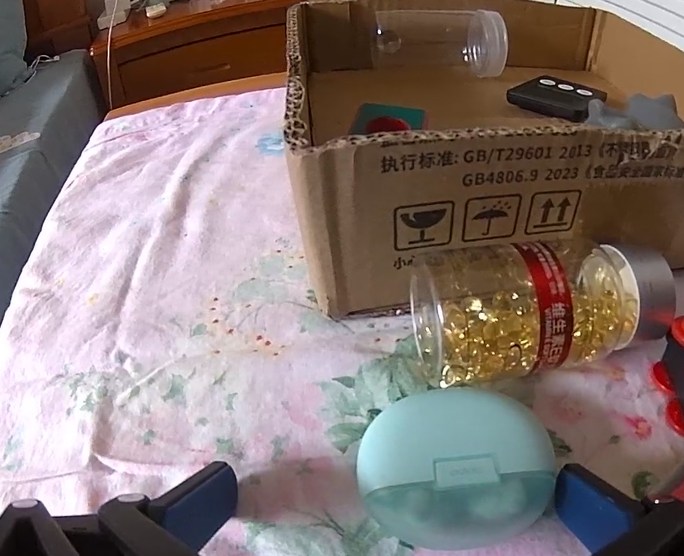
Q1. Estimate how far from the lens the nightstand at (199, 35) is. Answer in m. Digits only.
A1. 0.923

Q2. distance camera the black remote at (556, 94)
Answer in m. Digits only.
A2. 0.282

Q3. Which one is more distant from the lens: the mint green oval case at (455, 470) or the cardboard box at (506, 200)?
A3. cardboard box

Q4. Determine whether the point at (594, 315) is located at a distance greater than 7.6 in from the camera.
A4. no

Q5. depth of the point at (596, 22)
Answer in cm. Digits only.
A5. 32.8

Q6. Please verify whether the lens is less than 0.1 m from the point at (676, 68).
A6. no

